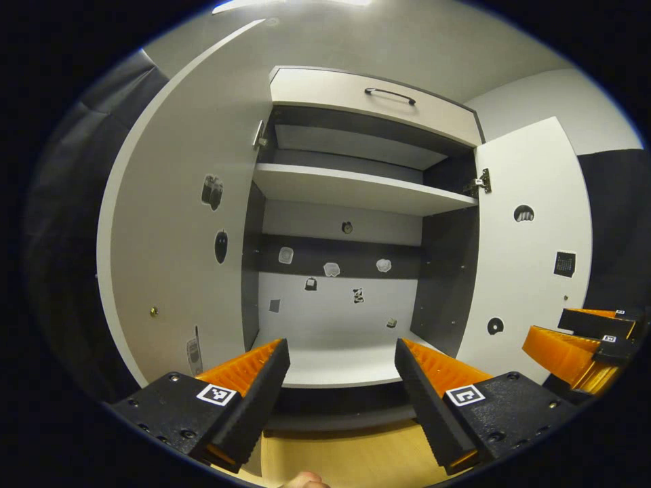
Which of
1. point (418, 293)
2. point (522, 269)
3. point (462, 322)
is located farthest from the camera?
point (418, 293)

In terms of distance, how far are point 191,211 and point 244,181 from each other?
163 mm

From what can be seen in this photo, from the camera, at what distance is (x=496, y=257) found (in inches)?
12.99

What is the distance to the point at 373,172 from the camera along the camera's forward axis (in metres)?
0.639

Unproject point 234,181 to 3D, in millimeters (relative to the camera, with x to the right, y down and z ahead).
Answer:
(-122, -93, 259)

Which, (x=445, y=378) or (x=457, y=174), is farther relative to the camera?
(x=457, y=174)

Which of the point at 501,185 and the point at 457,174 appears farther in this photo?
the point at 457,174

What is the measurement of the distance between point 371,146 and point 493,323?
56.7 centimetres

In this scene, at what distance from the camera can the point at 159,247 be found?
0.116m

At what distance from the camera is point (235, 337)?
29.3 cm

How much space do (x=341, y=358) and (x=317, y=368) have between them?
8.1cm

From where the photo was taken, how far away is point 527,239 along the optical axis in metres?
0.257

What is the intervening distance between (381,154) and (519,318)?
58.0 centimetres

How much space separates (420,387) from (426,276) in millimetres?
593

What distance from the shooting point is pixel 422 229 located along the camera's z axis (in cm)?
65.9

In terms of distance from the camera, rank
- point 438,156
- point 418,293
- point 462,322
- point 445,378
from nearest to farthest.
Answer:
point 445,378 → point 462,322 → point 438,156 → point 418,293

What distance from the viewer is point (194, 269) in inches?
6.80

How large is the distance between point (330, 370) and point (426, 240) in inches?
20.10

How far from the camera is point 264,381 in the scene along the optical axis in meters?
0.091

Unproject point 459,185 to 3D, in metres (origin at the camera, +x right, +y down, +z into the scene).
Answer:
(0.345, -0.177, 0.469)

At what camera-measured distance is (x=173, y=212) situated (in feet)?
0.429

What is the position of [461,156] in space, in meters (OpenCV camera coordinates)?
(0.356, -0.269, 0.452)

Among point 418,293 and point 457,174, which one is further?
point 418,293
